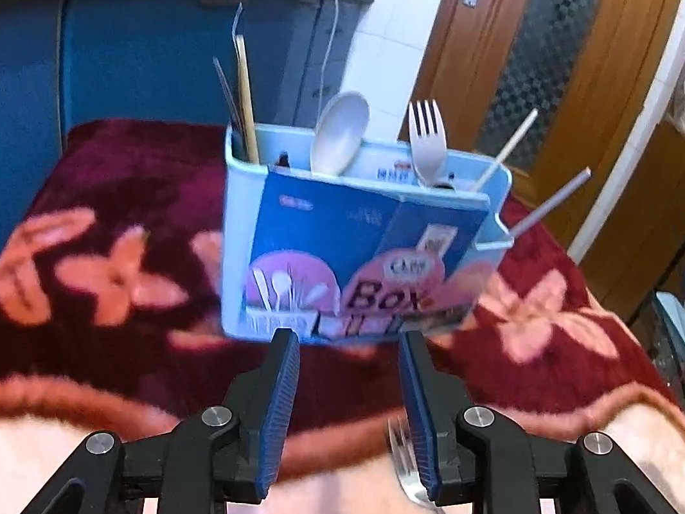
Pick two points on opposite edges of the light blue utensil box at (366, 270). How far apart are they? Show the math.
Physical span: about 13.2 cm
Edges: (365, 341), (370, 141)
Apparent span = sqrt((370 - 365)^2 + (341 - 141)^2) = 200 px
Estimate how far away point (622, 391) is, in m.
0.268
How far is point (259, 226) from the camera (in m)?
0.192
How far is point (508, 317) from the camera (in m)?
0.347
